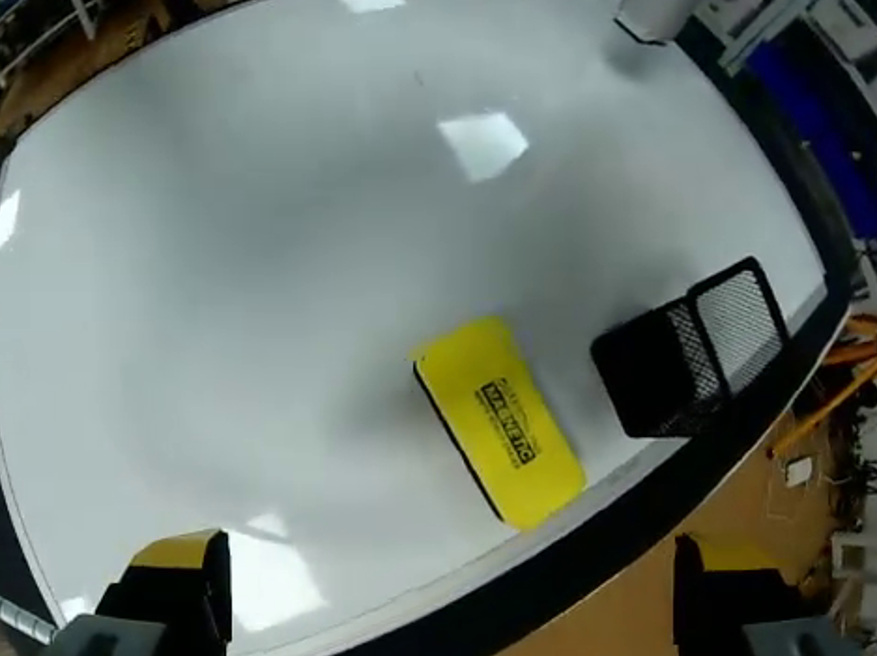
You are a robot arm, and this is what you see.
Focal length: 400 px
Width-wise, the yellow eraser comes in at 50mm.
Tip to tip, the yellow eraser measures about 109mm.
